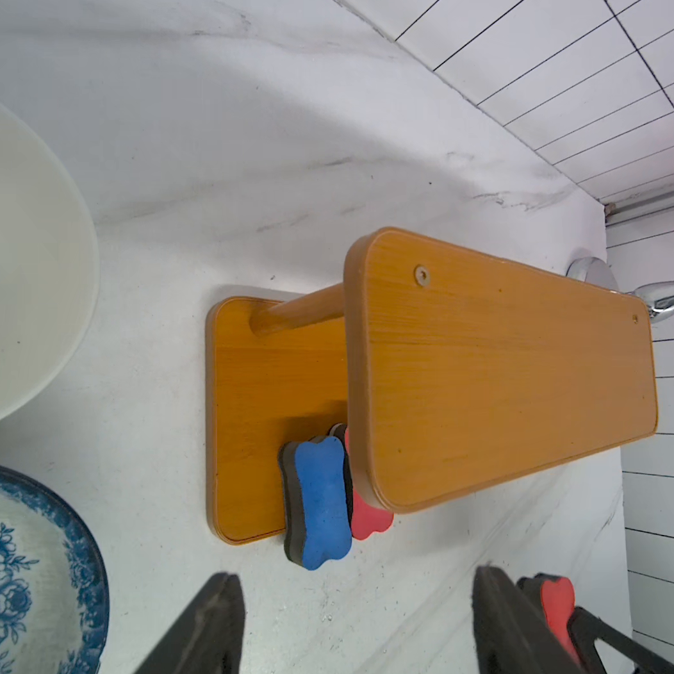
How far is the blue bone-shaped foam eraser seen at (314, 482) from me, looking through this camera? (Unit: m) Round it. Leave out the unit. 0.26
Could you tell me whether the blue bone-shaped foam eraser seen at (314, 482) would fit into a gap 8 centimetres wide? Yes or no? Yes
